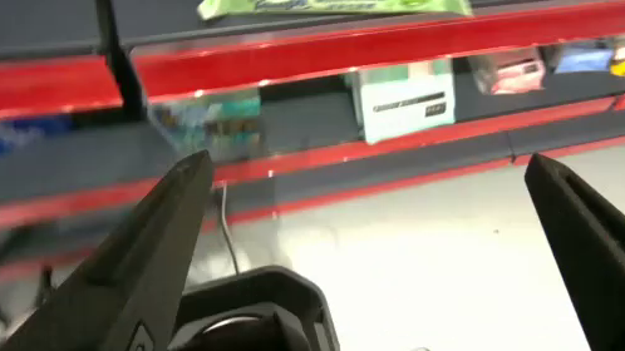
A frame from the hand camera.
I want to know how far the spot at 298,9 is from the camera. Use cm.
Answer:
about 30.0 centimetres
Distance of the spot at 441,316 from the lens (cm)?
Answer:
about 107.1 centimetres
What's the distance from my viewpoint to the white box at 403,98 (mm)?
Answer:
about 700 millimetres
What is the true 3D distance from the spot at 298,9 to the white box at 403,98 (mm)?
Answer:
about 434 millimetres
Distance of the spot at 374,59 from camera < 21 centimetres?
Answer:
no
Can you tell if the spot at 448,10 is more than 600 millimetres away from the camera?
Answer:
no
